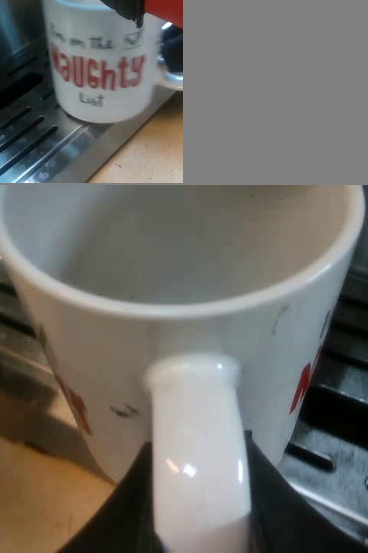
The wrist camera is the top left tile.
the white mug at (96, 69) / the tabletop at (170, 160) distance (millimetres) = 128
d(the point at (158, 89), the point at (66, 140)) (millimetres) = 100
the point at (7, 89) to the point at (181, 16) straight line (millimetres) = 196
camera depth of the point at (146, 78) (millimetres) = 234
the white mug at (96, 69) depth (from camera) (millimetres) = 214
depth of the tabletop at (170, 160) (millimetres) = 295
